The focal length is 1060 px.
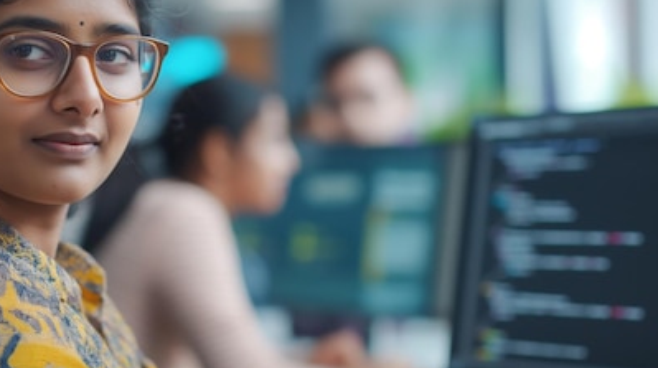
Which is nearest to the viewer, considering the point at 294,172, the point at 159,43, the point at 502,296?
the point at 159,43

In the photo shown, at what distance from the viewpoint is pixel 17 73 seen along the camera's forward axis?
1.03m

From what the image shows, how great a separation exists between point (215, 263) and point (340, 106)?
1873mm

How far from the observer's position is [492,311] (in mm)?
1600

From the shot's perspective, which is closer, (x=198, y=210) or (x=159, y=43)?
(x=159, y=43)

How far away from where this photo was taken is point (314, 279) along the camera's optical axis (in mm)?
2606

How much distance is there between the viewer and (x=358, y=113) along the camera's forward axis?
4.01m

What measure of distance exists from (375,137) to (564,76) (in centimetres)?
177

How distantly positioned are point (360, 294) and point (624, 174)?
3.74ft

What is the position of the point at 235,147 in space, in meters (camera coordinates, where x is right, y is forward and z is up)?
(-0.22, 2.51, 0.09)

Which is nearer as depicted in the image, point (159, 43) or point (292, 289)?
point (159, 43)

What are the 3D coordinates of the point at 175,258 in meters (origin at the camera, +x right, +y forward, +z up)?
(-0.32, 2.20, -0.15)

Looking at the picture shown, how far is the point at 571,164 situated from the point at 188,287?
93 centimetres

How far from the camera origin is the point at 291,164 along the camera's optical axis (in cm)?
267

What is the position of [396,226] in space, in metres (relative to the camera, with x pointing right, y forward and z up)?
(0.16, 2.52, -0.10)

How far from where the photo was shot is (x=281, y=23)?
646cm

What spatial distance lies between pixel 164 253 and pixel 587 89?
308 cm

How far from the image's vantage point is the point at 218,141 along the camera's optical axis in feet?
8.17

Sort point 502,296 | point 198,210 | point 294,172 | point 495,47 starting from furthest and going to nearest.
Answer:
point 495,47, point 294,172, point 198,210, point 502,296

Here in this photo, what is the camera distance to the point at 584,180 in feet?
5.02

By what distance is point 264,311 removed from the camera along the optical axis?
3.18m

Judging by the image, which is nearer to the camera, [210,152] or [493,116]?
[493,116]

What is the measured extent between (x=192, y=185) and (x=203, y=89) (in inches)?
8.7
